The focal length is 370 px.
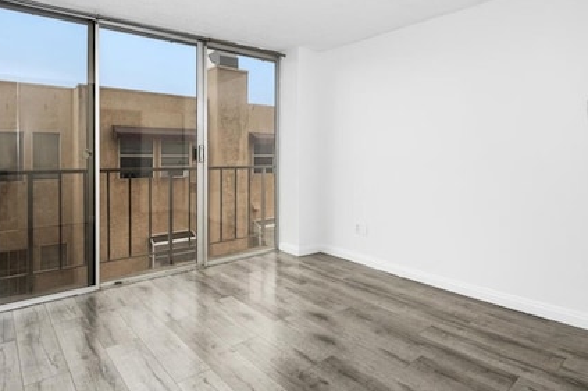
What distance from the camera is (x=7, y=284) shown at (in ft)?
10.2

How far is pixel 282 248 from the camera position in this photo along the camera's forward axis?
4.53 m

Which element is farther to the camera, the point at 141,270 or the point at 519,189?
the point at 141,270

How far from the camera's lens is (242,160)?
4.34 m

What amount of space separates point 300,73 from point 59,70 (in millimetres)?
2268

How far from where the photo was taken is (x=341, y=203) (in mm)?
4227

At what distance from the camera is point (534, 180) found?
256 centimetres

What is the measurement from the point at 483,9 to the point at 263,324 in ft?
9.55

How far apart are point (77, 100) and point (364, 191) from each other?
2.76m

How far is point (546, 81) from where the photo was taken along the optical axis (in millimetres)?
2428

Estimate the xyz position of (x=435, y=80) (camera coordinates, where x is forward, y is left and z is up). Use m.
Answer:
(3.11, -1.26, 1.03)

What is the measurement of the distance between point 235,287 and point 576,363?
2.45 meters

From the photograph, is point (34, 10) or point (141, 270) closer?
point (34, 10)

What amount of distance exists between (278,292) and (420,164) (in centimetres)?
167

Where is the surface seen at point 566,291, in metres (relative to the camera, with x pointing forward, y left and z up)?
(2.48, -1.86, -0.64)

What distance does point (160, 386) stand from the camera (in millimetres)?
2010

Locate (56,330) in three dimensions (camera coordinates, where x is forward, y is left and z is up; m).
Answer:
(2.66, 1.54, -0.86)

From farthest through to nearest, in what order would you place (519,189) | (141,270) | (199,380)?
(141,270), (519,189), (199,380)

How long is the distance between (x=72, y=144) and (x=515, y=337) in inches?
142

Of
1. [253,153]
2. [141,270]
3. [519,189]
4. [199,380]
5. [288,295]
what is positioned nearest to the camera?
[199,380]

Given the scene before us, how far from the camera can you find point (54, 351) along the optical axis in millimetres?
2395

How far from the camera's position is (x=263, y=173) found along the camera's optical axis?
178 inches
